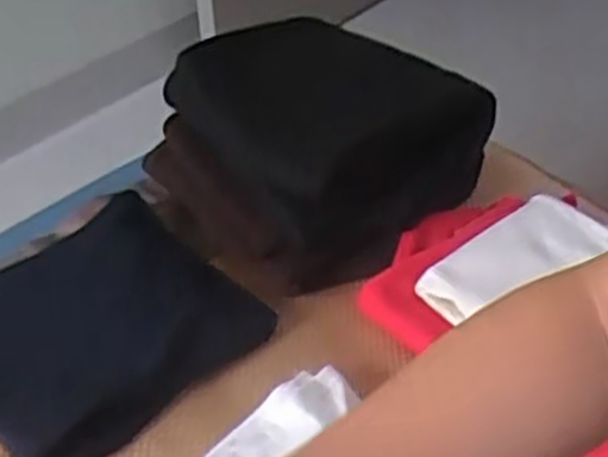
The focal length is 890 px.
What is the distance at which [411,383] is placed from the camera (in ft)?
1.186

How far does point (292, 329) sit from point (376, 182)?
15.1cm

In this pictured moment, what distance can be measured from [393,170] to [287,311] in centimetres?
15.8

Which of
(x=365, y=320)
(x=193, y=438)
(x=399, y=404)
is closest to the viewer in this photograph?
(x=399, y=404)

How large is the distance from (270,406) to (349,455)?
1.232 feet

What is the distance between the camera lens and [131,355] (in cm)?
74.0

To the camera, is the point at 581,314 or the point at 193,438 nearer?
the point at 581,314

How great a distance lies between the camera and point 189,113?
2.692 ft

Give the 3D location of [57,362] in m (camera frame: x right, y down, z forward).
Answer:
(-0.200, 0.109, 0.724)

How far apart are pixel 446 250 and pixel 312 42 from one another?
0.772 feet

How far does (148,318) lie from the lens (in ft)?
2.511

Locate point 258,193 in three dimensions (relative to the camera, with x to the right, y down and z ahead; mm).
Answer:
(-39, -30, 770)

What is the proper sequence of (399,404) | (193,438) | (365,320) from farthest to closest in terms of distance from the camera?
1. (365,320)
2. (193,438)
3. (399,404)

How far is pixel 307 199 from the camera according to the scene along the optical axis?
2.535 ft

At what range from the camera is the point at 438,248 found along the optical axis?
79.8 centimetres

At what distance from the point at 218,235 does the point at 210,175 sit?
5.5cm

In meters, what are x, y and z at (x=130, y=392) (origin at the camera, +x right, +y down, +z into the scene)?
(-0.142, 0.134, 0.726)

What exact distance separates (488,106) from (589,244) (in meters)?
0.181

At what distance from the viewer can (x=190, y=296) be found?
0.789 m

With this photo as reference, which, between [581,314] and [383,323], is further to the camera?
[383,323]

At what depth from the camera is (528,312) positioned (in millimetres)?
375

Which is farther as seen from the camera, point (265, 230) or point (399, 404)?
point (265, 230)

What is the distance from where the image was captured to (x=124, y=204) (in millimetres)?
848
